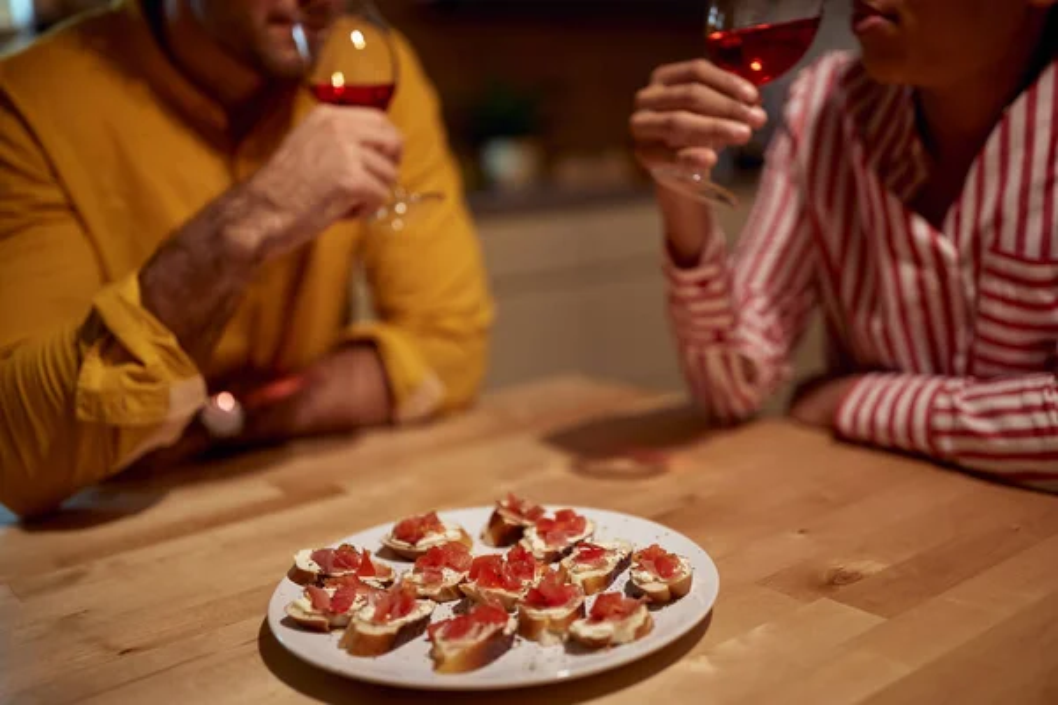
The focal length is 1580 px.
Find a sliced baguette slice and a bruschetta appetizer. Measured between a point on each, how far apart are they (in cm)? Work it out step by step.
Sliced baguette slice: at (320, 575), depth ~ 102.8 cm
Bruschetta appetizer: at (339, 566), depth ~ 103.0 cm
Difference across the image ~ 1.4 cm
Depth difference = 103.0 - 102.8 = 0.2 cm
Straight-line distance = sqrt(difference across the image**2 + depth difference**2) = sqrt(1.4**2 + 0.2**2) = 1.4 cm
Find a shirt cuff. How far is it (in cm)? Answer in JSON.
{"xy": [134, 367], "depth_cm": 120.1}
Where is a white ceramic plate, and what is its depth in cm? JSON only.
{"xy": [522, 651], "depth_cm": 93.9}
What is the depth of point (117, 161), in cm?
141.8
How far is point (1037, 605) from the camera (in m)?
0.997
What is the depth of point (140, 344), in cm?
119.8
